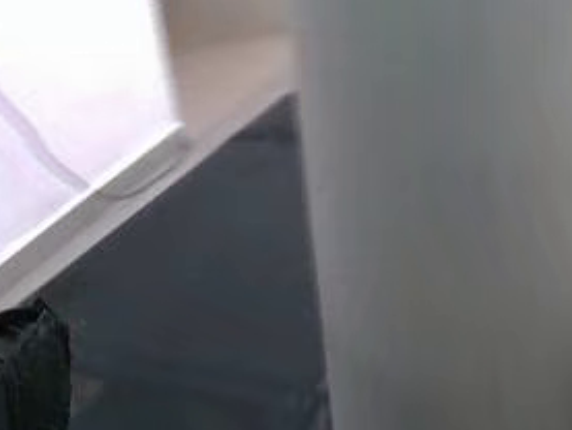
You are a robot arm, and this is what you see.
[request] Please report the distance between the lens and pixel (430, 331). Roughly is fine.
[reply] I'd say 8 cm.
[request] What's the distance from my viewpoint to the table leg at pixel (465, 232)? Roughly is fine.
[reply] Roughly 8 cm.
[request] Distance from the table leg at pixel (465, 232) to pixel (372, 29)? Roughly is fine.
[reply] That's roughly 2 cm.
